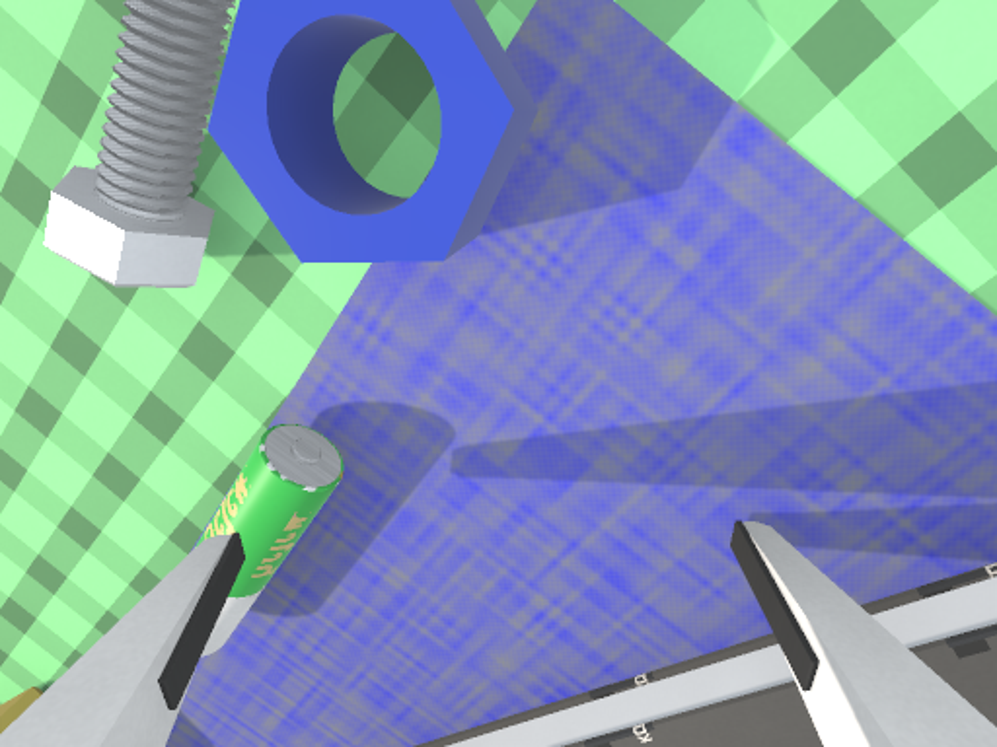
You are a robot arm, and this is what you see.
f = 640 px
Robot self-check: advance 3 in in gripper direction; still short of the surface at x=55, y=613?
No.
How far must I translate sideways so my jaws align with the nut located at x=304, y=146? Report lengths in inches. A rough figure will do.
Left 1 in.
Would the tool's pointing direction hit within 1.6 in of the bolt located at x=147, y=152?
No.
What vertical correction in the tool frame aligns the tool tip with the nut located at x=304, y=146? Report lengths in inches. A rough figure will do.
Up 2 in.
